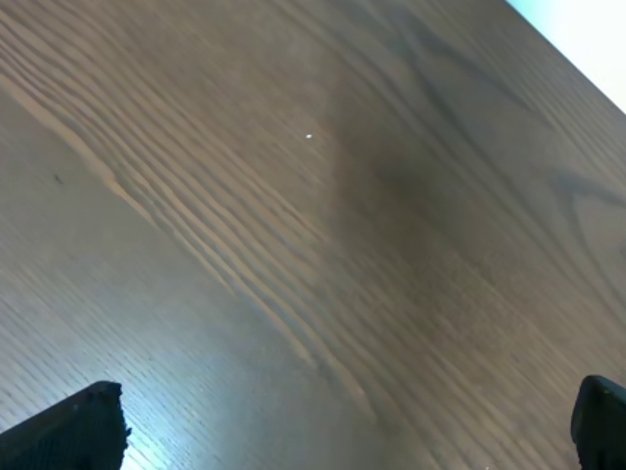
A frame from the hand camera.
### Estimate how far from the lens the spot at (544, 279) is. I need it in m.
0.389

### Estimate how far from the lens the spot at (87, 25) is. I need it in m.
0.367

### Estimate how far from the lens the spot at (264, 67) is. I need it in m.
0.382

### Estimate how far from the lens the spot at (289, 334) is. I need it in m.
0.352

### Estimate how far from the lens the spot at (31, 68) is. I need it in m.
0.356

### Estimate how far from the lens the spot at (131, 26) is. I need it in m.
0.372

